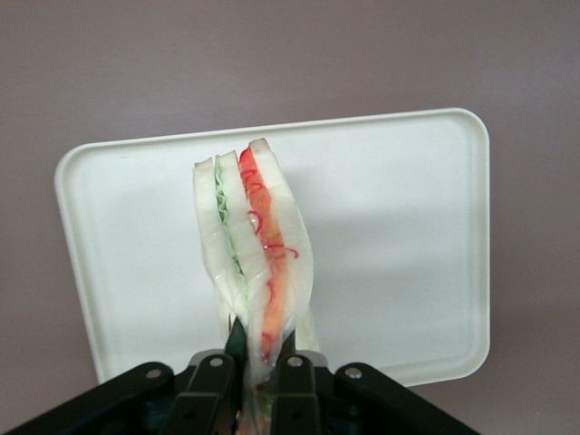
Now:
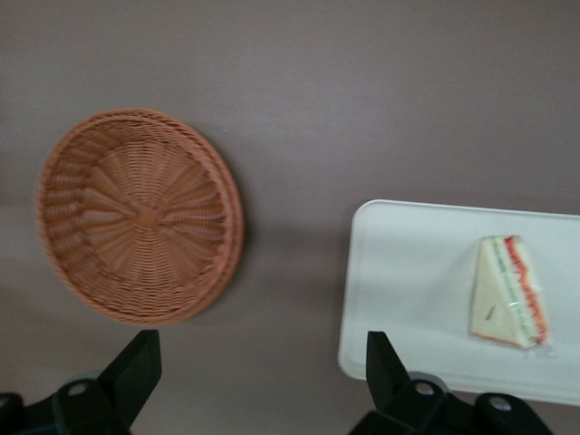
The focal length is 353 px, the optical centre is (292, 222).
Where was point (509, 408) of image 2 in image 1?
on the gripper
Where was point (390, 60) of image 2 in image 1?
out of view
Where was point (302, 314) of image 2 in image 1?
[32, 354]
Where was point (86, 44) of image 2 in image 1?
out of view
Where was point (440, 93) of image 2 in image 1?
out of view
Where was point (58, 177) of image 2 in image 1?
out of view
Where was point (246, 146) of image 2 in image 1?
out of view
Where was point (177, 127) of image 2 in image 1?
out of view
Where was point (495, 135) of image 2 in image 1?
[245, 17]
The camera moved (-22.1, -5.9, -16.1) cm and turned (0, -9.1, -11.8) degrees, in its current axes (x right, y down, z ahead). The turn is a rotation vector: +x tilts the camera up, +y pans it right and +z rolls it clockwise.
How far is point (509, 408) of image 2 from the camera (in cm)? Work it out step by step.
Match in image 1: it moves with the camera, so can't triangulate
Depth by eye: about 9.2 cm
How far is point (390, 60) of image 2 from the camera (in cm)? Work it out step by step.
Match in image 1: out of view, so can't triangulate
Depth by eye: about 45.4 cm
